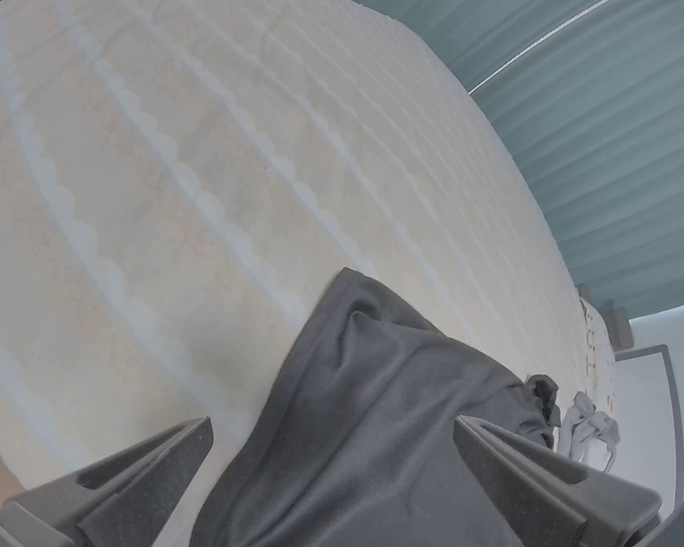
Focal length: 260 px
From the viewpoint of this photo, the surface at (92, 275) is 106 mm away.
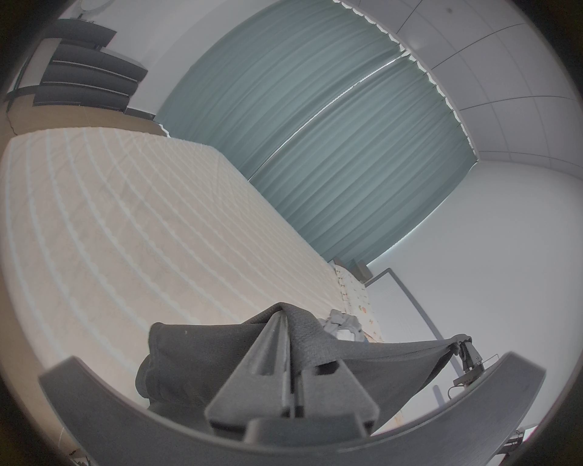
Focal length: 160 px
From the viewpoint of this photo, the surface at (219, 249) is 507 mm away.
